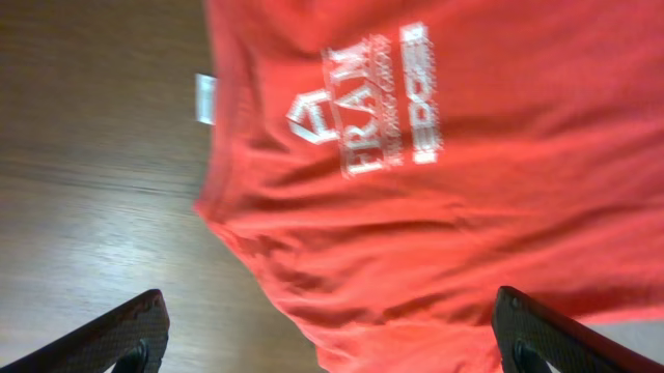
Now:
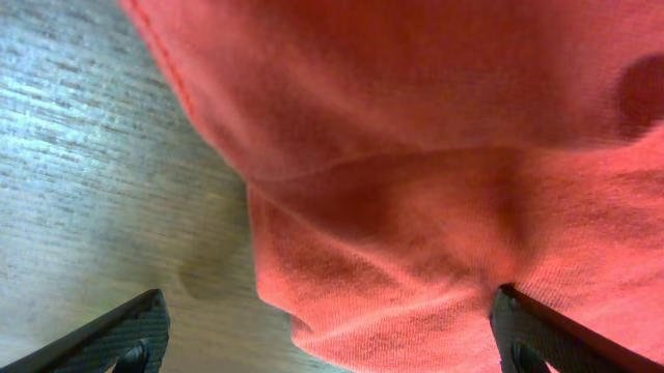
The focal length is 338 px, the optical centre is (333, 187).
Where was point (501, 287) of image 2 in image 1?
on the gripper
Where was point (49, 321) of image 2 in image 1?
out of view
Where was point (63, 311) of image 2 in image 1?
out of view
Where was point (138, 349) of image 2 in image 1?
on the gripper
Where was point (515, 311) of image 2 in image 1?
on the gripper
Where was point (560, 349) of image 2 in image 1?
on the gripper
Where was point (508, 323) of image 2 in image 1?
on the gripper
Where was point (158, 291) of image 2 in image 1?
on the gripper
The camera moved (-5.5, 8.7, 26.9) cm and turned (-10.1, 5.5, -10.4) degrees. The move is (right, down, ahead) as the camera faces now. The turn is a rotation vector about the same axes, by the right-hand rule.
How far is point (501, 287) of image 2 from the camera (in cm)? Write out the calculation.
In image 1: it moves with the camera, so can't triangulate
Estimated depth ~ 9.1 cm
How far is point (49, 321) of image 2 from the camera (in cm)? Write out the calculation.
In image 1: out of view, so can't triangulate
Estimated depth ~ 11.0 cm
